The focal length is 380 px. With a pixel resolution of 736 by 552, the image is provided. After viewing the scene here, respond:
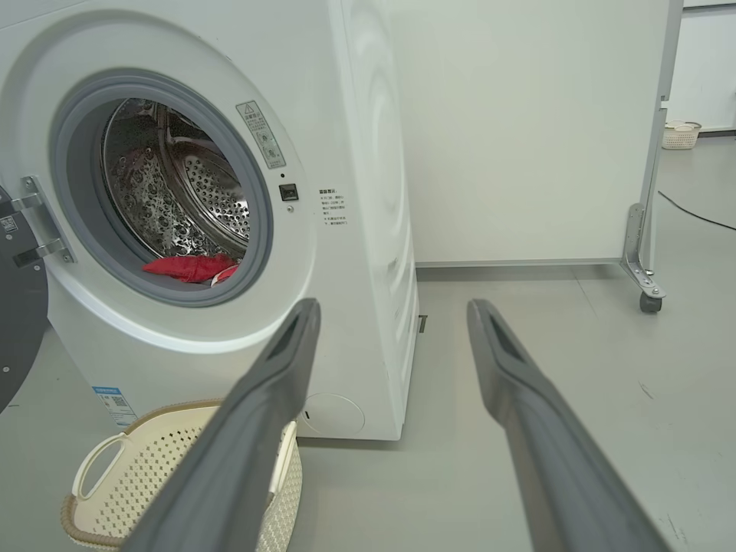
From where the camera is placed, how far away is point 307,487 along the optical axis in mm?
625

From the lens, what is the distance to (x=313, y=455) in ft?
2.26

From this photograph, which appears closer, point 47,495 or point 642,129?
point 47,495

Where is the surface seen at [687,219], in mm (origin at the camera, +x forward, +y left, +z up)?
(1462, -1279, 228)

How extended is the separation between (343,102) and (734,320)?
1070 millimetres

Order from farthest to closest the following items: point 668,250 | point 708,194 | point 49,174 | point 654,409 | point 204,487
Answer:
point 708,194
point 668,250
point 654,409
point 49,174
point 204,487

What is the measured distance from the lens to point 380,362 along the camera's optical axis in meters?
0.58

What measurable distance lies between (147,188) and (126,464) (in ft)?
1.71

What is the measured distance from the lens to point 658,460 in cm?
57.2

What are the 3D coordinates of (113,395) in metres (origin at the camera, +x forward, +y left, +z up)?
(0.724, 0.498, -0.234)

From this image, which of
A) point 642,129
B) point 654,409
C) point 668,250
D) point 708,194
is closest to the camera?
point 654,409

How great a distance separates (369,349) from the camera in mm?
570

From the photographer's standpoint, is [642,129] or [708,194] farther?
[708,194]

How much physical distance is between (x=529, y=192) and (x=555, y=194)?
0.07 m

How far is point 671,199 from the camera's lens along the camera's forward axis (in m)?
1.67

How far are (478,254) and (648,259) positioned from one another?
48.3cm

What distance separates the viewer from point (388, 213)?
63.5 cm

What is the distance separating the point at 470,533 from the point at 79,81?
2.641 ft

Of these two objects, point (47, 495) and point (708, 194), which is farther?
point (708, 194)

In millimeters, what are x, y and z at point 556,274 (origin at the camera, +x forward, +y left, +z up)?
(1204, -609, 4)

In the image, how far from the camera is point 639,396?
2.299ft

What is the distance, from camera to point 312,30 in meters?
0.40

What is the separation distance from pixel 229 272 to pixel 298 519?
40.7cm
